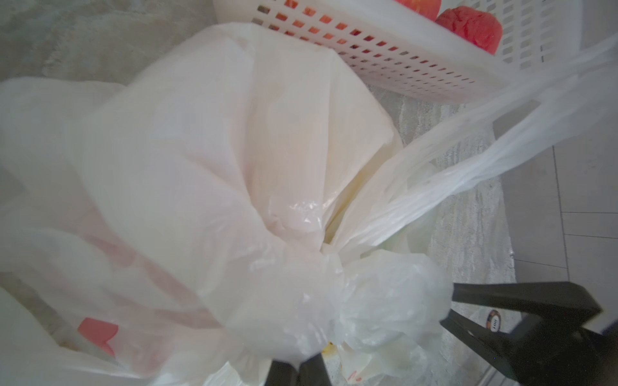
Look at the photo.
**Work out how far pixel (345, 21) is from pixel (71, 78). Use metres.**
About 0.162 m apart.

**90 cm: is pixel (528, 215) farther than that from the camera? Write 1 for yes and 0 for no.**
0

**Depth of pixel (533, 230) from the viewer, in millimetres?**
Depth: 395 mm.

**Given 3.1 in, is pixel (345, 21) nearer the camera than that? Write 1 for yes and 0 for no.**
0

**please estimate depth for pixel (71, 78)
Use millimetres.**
Close to 128 mm.

